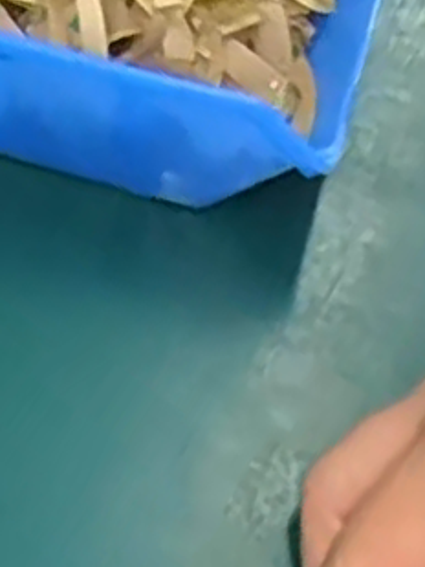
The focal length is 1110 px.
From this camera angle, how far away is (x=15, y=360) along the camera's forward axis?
0.939 feet

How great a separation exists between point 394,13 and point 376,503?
6.69 inches

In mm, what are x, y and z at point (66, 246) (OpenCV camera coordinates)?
(-40, -10, 300)

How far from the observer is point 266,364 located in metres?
0.288

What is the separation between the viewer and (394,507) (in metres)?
0.217

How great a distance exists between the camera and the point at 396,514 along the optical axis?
0.712ft

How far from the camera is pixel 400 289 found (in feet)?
0.975

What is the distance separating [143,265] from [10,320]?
4.0cm

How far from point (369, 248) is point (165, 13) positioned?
8.4 centimetres

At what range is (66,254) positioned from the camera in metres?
0.300

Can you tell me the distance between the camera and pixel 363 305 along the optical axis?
294 mm

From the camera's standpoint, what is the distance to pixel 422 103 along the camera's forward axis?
0.322 meters

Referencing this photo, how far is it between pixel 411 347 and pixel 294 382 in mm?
31

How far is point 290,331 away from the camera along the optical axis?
29.0 cm

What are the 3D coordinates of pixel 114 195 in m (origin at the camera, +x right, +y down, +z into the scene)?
(-0.027, -0.024, 0.302)

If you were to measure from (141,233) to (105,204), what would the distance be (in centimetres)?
1.3

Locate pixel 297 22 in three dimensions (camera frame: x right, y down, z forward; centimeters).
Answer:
(2.2, -6.8, 29.0)
